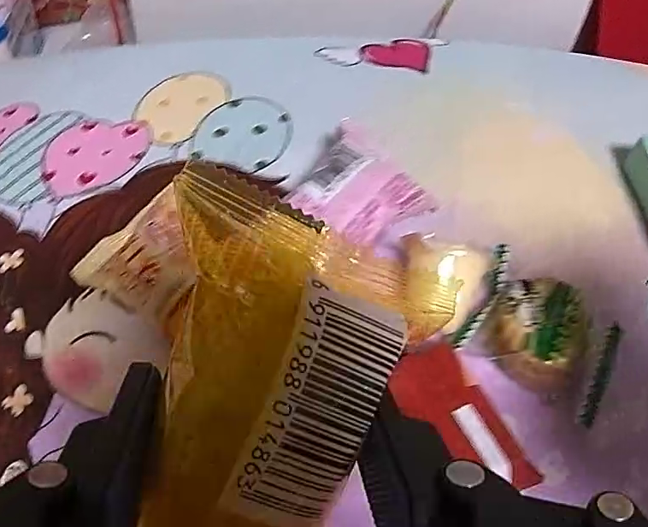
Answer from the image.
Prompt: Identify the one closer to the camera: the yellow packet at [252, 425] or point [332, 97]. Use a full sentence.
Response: Of the yellow packet at [252, 425] and point [332, 97], the one in front from the camera's view is the yellow packet at [252, 425].

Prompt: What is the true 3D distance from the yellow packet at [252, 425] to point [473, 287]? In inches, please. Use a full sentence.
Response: In the real scene, the yellow packet at [252, 425] and point [473, 287] are separated by 6.5in, point to point.

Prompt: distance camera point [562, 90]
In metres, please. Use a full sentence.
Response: In camera coordinates, point [562, 90] has a depth of 0.361m.

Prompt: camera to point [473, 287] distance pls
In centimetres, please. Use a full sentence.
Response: The distance from the camera to point [473, 287] is 23.4cm.

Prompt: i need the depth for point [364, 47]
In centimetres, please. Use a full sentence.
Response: Point [364, 47] lies at roughly 35.7cm from the camera.

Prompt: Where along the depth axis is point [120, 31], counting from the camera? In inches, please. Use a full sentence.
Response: In camera coordinates, point [120, 31] has a depth of 15.3in.

